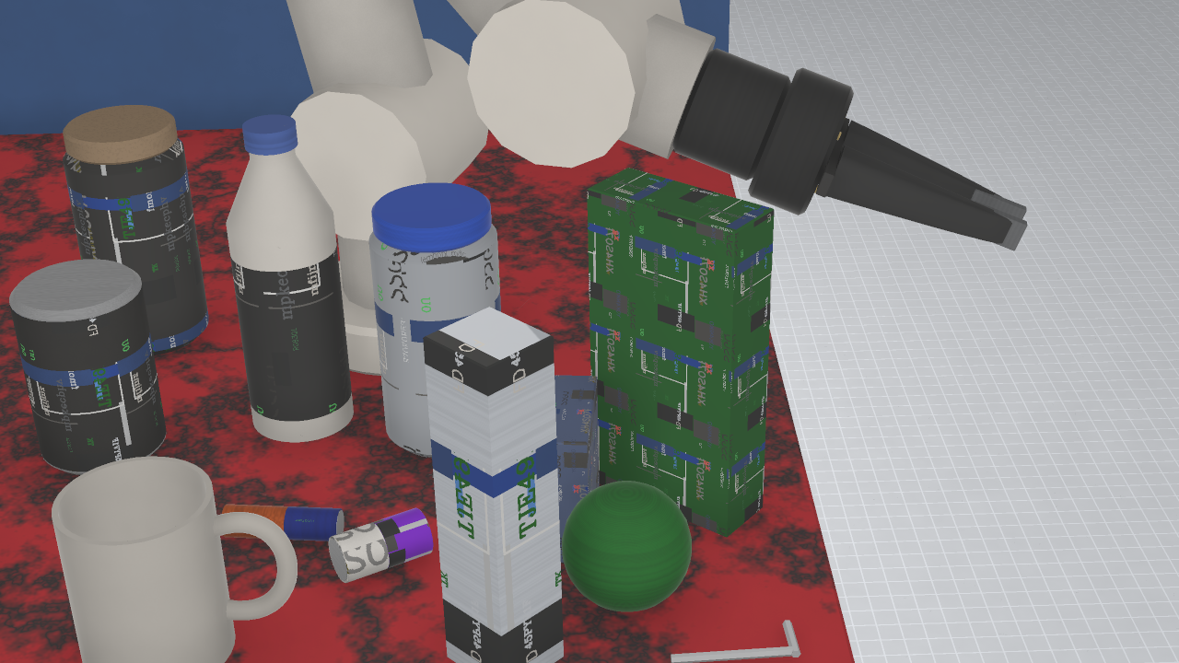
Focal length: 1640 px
- Compare the depth of the spot at pixel 85,215 and the mug at 160,573; which is closer to the camera?
- The mug at 160,573
- What distance separates the spot at pixel 194,284 from the camera? Roughly is fine.
- 109 cm
- Is it the battery at 380,545 or the jar at 139,212 that's closer to the camera?
- The battery
- Please tell me the depth of the hex key at 744,653 as seen from the camera. Roughly is fine.
- 81 cm
- Find the real distance, not the image one, between the spot at pixel 198,207 and the jar at 139,212. Roughly is fine.
- 27 cm
- What depth would a depth sensor at the camera report for the spot at pixel 227,317? Roughly is fine.
- 114 cm
- Find the real distance, not the image one, between the hex key at 744,653 and the spot at pixel 507,502. Roughly is fine.
- 15 cm
- what is distance of the spot at pixel 507,502 to the camera
Roughly is fine.
- 74 cm
